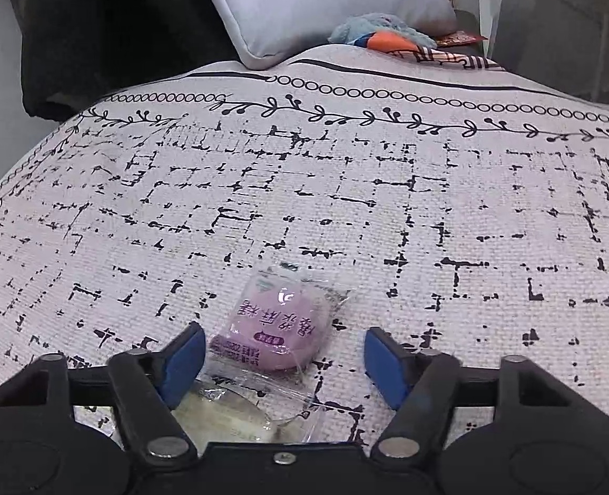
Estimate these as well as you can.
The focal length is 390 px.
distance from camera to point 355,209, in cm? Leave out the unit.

21.6

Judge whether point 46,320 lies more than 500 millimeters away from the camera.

no

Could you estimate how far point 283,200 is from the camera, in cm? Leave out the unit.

22.9

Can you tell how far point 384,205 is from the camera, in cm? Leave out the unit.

21.4

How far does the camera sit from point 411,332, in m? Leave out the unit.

0.158

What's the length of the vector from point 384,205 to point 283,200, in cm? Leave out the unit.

5.9

